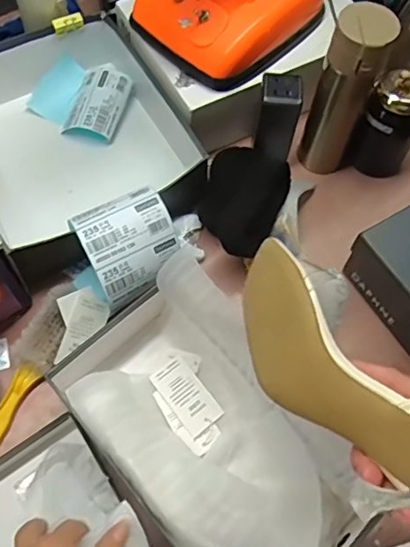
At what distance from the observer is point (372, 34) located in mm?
541

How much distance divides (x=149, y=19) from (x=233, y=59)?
12.7 centimetres

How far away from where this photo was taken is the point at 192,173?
0.674 metres

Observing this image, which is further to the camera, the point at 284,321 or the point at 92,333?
the point at 92,333

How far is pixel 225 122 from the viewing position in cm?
76.2

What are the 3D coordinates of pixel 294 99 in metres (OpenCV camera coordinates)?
(0.107, -0.207, 0.641)

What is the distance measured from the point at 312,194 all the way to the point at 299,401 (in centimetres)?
41.9

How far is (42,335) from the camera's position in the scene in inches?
24.43

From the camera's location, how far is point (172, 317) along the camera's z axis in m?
0.636

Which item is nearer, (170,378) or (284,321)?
(284,321)

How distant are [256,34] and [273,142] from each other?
136 mm

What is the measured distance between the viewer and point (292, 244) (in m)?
0.667

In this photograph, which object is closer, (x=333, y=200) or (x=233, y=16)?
(x=233, y=16)

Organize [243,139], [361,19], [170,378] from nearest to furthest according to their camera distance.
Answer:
[361,19], [170,378], [243,139]

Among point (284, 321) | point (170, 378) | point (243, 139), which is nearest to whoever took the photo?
point (284, 321)

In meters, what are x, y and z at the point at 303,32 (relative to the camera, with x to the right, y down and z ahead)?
(0.132, -0.322, 0.711)

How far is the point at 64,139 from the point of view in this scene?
29.99 inches

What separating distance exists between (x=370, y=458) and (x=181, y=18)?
0.521m

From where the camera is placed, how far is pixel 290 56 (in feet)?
2.394

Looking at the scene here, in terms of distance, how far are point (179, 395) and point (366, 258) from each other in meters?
0.256

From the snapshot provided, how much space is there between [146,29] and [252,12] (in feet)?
0.450

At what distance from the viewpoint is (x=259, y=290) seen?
401mm

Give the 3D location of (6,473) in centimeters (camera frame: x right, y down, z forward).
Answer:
(-21.2, 21.1, 61.0)
